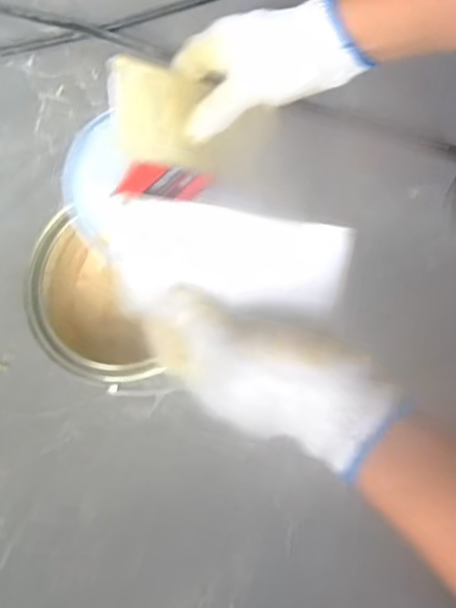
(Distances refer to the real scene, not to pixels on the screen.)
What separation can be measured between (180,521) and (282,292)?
33.6 cm

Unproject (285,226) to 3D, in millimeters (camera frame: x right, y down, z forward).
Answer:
(35, -48, 367)

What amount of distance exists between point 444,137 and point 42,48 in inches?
18.90

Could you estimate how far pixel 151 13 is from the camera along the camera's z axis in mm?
694

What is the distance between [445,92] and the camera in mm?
610

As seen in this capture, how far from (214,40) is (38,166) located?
1.130ft

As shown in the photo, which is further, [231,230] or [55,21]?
[55,21]

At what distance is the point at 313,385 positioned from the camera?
349 millimetres

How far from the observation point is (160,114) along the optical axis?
0.433m

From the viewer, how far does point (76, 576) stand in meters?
0.646

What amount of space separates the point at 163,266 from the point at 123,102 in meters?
0.128

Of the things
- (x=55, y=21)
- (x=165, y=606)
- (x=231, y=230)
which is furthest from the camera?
(x=55, y=21)

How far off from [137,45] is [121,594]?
1.826 ft

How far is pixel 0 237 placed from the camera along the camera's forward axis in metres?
0.698

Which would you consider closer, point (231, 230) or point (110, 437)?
point (231, 230)

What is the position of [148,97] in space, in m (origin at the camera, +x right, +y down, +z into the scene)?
(-0.056, -0.149, 0.429)

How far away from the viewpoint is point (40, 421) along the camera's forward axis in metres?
0.669

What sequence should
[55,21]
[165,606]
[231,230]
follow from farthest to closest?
[55,21], [165,606], [231,230]

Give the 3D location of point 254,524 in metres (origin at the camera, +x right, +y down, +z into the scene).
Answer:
(0.029, 0.197, 0.629)

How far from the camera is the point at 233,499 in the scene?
634 millimetres

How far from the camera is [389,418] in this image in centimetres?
33.9

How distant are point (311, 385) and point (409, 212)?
351 mm
